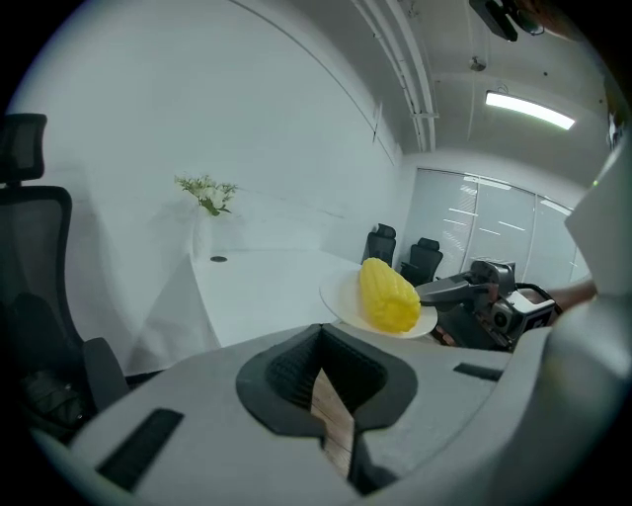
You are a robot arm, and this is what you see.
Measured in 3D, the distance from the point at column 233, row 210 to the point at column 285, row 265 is 385 mm.
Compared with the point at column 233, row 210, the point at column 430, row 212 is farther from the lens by 1569 mm.
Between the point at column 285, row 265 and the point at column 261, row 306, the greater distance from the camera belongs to the point at column 285, row 265.
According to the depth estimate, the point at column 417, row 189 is 2326 mm from the camera.
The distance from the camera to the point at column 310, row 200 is 1031 mm.
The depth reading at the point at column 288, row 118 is 695 mm.
